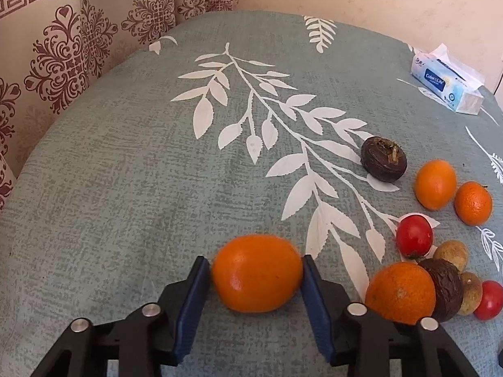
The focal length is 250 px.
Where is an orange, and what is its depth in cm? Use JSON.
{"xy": [257, 270], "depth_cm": 9.9}
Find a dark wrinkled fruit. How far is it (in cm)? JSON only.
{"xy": [383, 160], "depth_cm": 16.7}
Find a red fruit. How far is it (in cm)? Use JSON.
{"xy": [413, 233], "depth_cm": 12.7}
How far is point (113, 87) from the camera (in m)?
0.213
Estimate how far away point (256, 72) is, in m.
0.261
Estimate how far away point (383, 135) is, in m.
0.216
